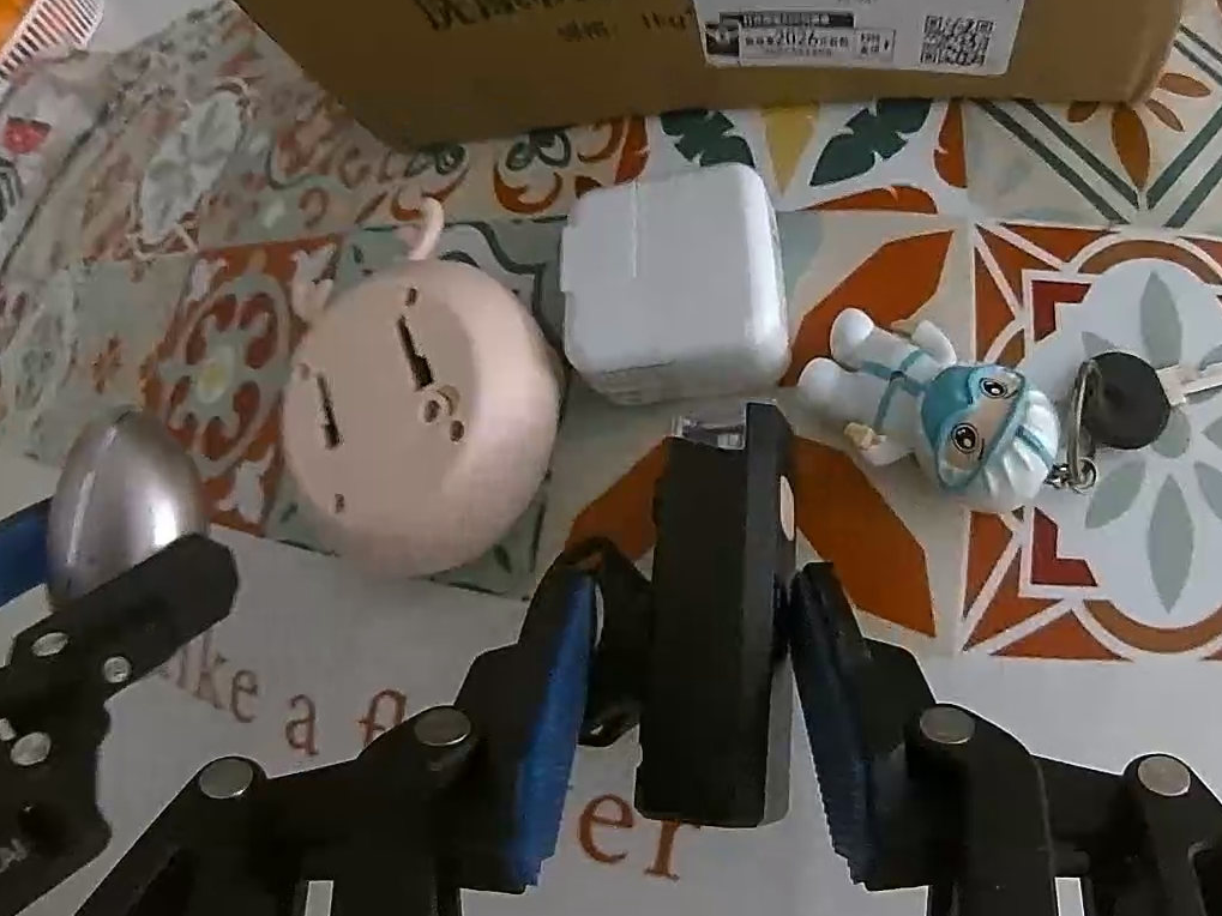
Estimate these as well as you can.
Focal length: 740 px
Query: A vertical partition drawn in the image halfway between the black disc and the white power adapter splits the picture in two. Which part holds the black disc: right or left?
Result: Right.
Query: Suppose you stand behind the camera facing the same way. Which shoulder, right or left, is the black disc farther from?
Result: Left.
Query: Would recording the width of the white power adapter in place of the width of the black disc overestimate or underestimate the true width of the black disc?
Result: Overestimate.
